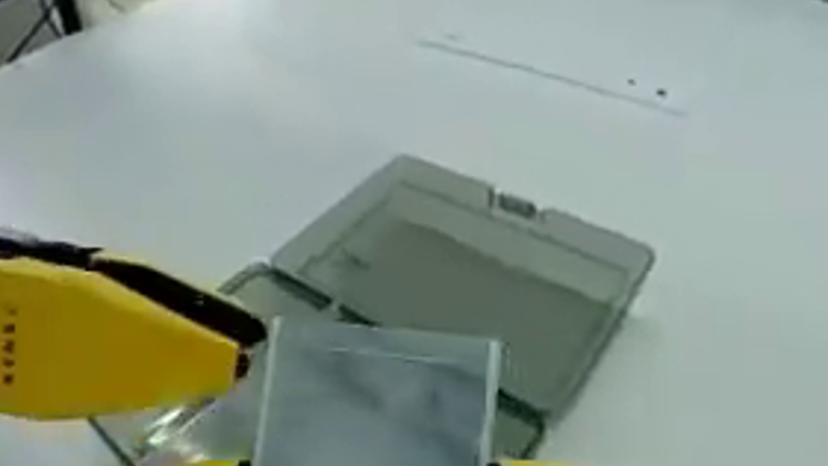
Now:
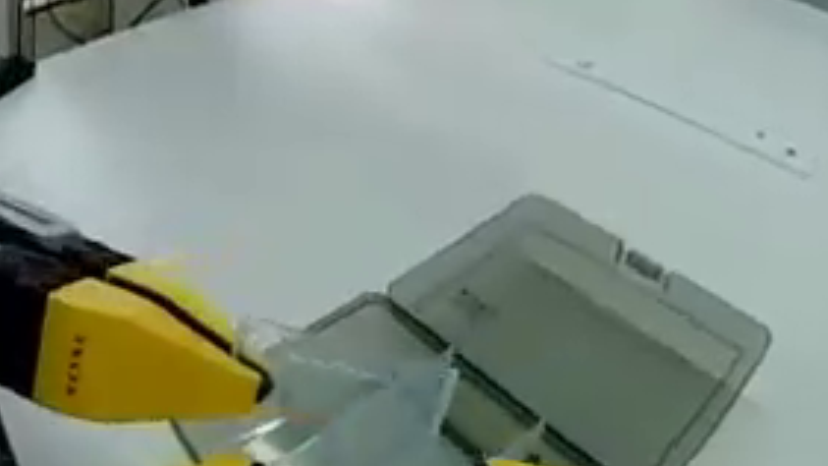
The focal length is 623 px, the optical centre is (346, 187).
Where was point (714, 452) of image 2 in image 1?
[618, 373]
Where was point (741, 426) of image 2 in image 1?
[629, 341]
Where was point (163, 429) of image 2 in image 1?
[79, 426]
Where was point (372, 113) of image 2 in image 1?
[247, 109]
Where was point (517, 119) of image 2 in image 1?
[387, 97]
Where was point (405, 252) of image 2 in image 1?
[289, 231]
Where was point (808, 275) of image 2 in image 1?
[692, 201]
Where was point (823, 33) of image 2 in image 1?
out of view
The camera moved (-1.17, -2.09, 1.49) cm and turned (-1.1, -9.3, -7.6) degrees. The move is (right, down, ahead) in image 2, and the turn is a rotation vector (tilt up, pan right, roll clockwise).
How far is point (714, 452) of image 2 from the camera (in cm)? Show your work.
Match in image 1: (618, 373)
Lens distortion: too large to triangulate
Depth ~ 24.6 cm
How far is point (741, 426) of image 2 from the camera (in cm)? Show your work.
Match in image 1: (629, 341)
Lens distortion: too large to triangulate
Depth ~ 25.5 cm
